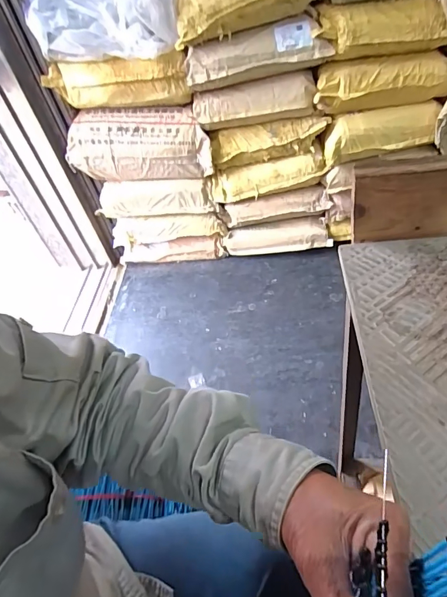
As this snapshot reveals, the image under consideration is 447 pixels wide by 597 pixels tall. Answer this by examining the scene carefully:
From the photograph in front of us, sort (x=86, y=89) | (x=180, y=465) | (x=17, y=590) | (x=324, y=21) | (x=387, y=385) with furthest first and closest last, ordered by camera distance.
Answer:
(x=86, y=89), (x=324, y=21), (x=387, y=385), (x=180, y=465), (x=17, y=590)

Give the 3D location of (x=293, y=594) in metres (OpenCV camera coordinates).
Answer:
(0.087, 0.358, 0.483)

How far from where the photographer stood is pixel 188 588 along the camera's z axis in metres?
0.464

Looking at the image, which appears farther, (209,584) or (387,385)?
(209,584)

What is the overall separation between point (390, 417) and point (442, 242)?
0.783ft

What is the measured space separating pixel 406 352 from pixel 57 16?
1.257 meters

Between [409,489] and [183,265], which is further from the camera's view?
[183,265]

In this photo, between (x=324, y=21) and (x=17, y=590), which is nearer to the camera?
(x=17, y=590)

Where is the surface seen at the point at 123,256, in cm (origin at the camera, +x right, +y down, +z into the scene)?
(-37.7, -16.5, 162.5)

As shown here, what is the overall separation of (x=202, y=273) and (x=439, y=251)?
1217mm

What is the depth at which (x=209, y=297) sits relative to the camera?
1.510 meters

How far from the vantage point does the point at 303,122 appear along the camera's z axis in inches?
50.06

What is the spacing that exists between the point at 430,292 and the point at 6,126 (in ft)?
4.538

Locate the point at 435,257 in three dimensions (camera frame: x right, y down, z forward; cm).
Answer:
(24.5, -4.7, 43.1)

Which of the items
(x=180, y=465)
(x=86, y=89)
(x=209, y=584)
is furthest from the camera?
(x=86, y=89)

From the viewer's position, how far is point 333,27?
1.089 m

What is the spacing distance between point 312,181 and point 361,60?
1.291ft

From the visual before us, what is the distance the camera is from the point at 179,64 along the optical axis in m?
1.170

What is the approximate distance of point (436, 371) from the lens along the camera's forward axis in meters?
0.338

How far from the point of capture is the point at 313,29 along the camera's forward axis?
1120mm

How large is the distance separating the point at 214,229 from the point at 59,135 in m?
0.585

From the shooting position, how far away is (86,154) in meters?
1.355

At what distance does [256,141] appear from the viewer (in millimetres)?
1331
